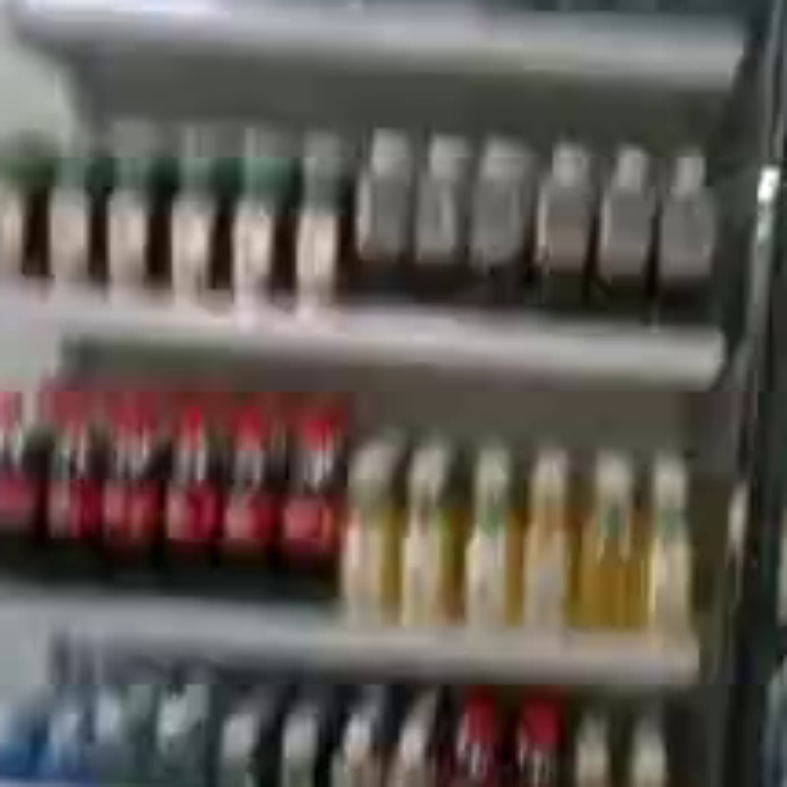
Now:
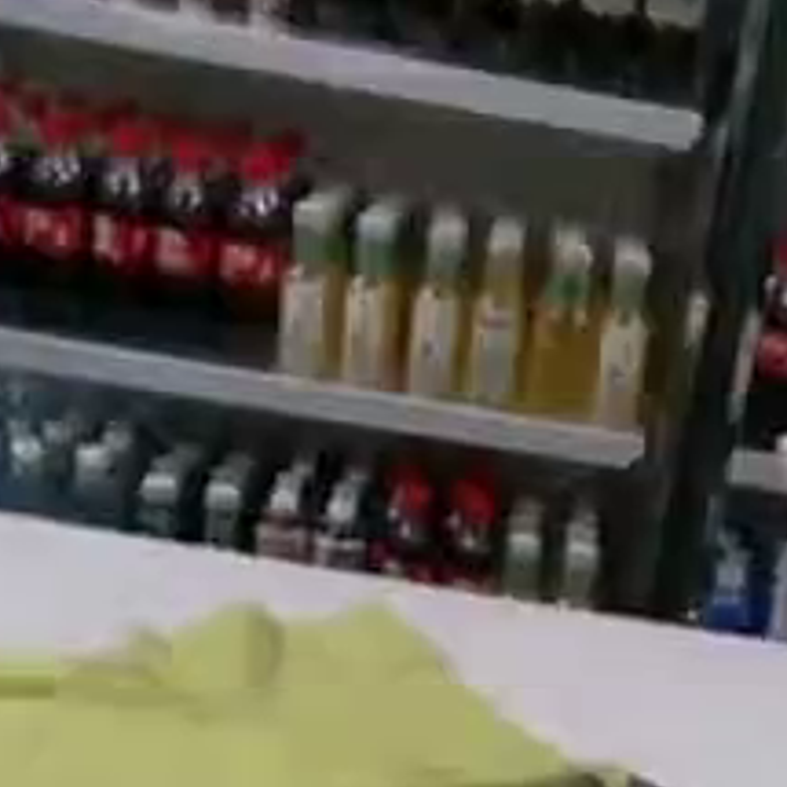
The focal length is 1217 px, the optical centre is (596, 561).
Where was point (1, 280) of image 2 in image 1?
[84, 561]
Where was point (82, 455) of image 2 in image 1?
[162, 717]
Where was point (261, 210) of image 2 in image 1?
[318, 474]
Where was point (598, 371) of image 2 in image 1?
[648, 592]
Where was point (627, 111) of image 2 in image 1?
[651, 348]
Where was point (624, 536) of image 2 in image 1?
[689, 746]
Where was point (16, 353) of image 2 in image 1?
[98, 627]
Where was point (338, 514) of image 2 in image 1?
[408, 753]
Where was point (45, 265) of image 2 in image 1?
[123, 544]
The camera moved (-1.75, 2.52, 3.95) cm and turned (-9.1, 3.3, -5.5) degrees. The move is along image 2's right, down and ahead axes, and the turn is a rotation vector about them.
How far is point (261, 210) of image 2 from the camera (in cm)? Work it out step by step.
Same point in image 1: (318, 474)
Lens distortion: small
Without the rotation = (318, 474) rotated by (9.1, -3.3, 5.5) degrees = (254, 242)
Parallax in y = 242 - 210 = 32 px
Pixels from centre = 242 - 561 = -319 px
Depth = (focal length * move down - pixels from centre * move ahead) / parallax = (1217 * 2.52 - (-319) * 3.95) / 32 = (3066.84 - (-1260.05)) / 32 = 4326.89 / 32 = 135.2 cm
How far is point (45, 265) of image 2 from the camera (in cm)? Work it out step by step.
Same point in image 1: (123, 544)
Lens distortion: small
Without the rotation = (123, 544) rotated by (9.1, -3.3, 5.5) degrees = (44, 295)
Parallax in y = 295 - 265 = 30 px
Pixels from centre = 295 - 561 = -266 px
Depth = (focal length * move down - pixels from centre * move ahead) / parallax = (1217 * 2.52 - (-266) * 3.95) / 30 = (3066.84 - (-1050.7)) / 30 = 4117.54 / 30 = 137.3 cm
